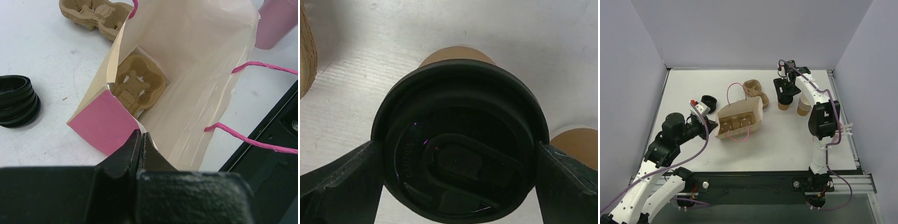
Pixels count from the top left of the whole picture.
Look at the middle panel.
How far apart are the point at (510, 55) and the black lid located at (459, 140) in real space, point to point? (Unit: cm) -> 11.3 centimeters
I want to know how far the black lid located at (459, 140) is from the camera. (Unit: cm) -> 13.4 centimeters
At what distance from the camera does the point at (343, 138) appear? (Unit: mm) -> 257 millimeters
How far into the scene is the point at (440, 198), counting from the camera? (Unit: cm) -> 14.8 centimeters
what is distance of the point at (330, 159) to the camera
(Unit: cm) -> 26.7 centimeters
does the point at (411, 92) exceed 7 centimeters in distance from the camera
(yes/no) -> yes
